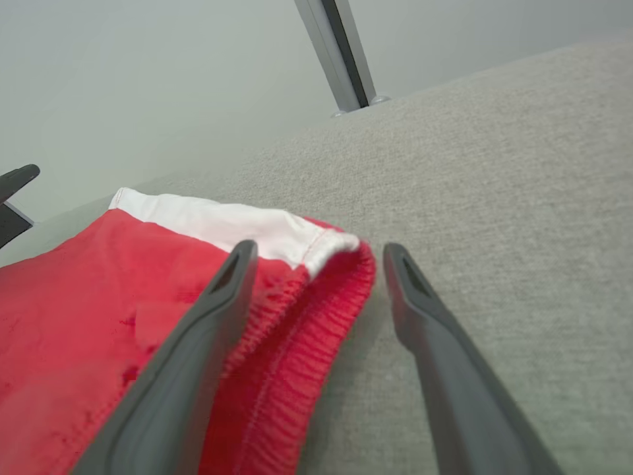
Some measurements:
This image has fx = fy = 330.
Operator: Quick check: how far is the point at (x=324, y=77) from the point at (x=361, y=169)? In centimetres, please.
Robot: approx. 41.5 centimetres
Operator: I want to know how far the point at (x=480, y=303) is from the point at (x=198, y=368). In centimetres, please.
Robot: approx. 9.2 centimetres
Operator: Tell me how far into the scene the point at (x=361, y=169) sits, measured from the camera. In centimetres, please.
Robot: approx. 20.0 centimetres
